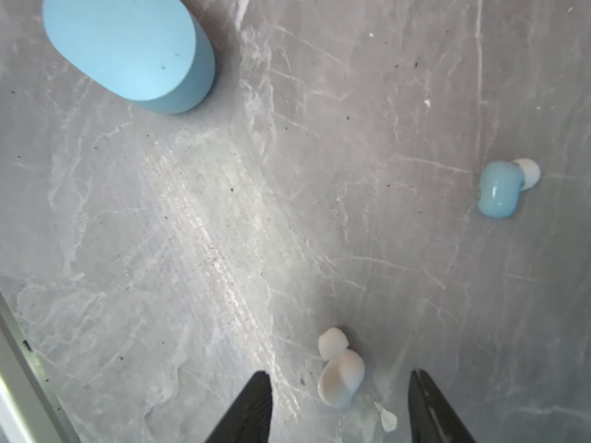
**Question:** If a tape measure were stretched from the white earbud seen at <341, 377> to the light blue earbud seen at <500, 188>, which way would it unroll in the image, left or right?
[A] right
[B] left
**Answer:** [A]

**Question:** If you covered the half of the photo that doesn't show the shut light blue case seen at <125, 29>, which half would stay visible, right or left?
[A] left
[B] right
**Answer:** [A]

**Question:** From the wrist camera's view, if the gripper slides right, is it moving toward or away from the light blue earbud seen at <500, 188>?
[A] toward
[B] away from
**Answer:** [A]

